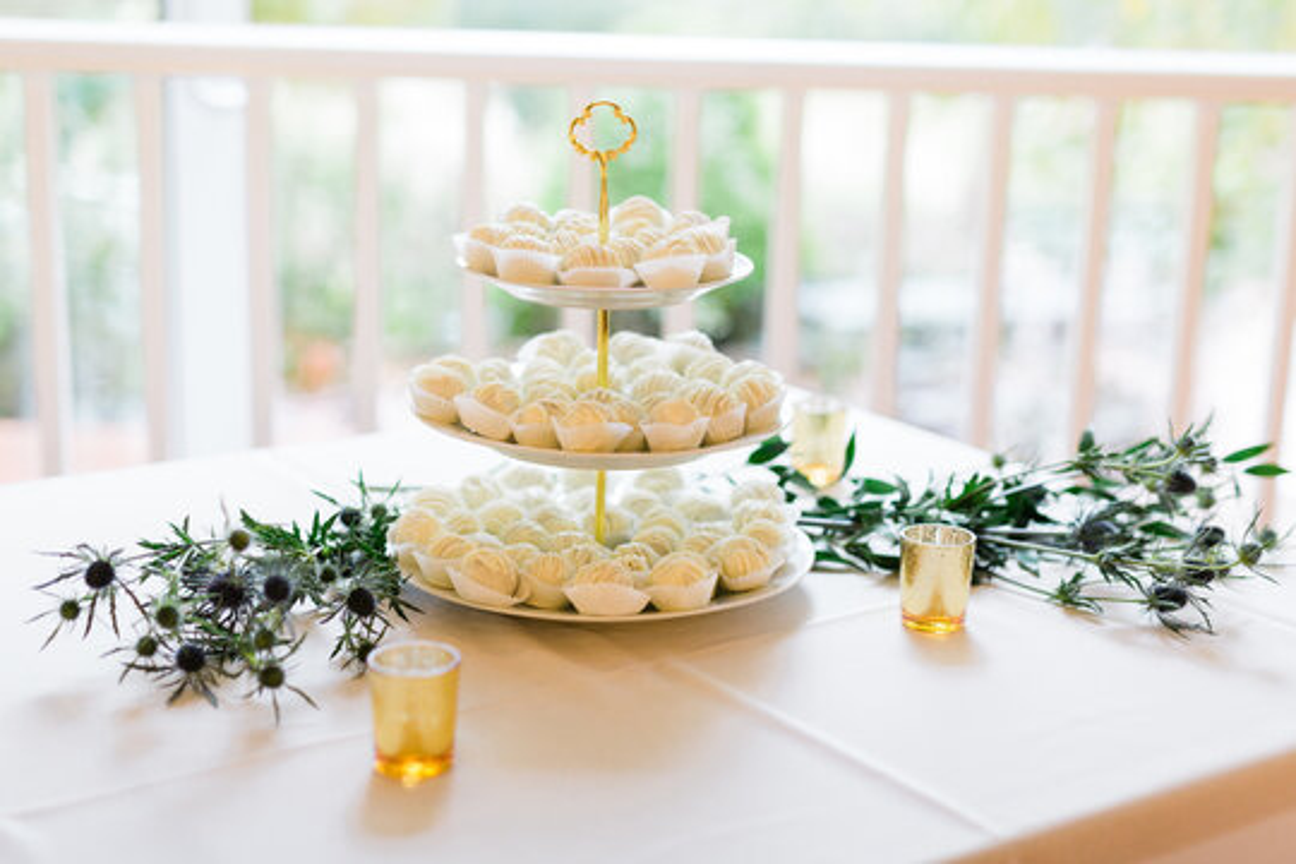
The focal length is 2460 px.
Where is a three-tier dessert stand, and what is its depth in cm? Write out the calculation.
Location: (603, 356)
Edges: (579, 116), (656, 615)
Size in the image = √((656 − 579)² + (615 − 116)²) = 505 px
Actual size ≈ 32.0 cm
Distance from the camera = focal length × actual size / size in the image = 2460 × 32.0 / 505 = 155.9 cm
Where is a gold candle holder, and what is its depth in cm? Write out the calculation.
Location: (414, 709)
Edges: (411, 783), (416, 642)
Size in the image = √((416 − 411)² + (783 − 642)²) = 141 px
Actual size ≈ 8.0 cm
Distance from the camera = focal length × actual size / size in the image = 2460 × 8.0 / 141 = 139.6 cm
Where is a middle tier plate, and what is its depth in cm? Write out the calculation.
Location: (598, 459)
Edges: (416, 416), (776, 430)
Size in the image = √((776 − 416)² + (430 − 416)²) = 360 px
Actual size ≈ 22.8 cm
Distance from the camera = focal length × actual size / size in the image = 2460 × 22.8 / 360 = 155.8 cm
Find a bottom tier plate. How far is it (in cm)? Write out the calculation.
Location: (721, 598)
Edges: (409, 584), (812, 565)
Size in the image = √((812 − 409)² + (584 − 565)²) = 403 px
Actual size ≈ 27.0 cm
Distance from the camera = focal length × actual size / size in the image = 2460 × 27.0 / 403 = 164.8 cm
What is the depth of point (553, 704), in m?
1.488
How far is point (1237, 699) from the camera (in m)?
1.508
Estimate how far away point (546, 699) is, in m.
1.494
